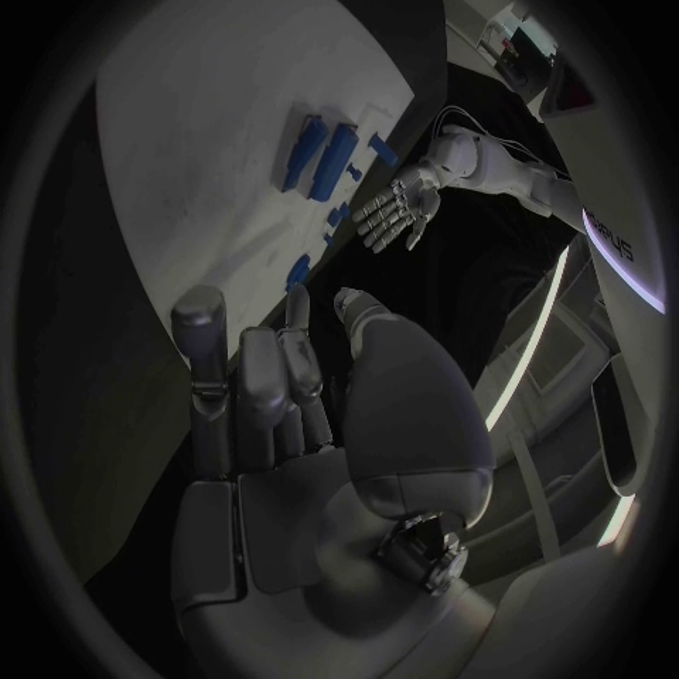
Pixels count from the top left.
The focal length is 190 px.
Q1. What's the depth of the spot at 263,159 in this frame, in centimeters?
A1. I'd estimate 11.9 centimeters.

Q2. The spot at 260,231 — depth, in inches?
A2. 7.4 inches, roughly.

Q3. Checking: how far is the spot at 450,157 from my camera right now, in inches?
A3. It's 10.1 inches away.

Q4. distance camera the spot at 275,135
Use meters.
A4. Roughly 0.107 meters from the viewpoint.

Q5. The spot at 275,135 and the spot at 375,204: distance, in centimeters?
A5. About 26.4 centimeters, straight-line.

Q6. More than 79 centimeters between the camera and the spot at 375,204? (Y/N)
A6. N.

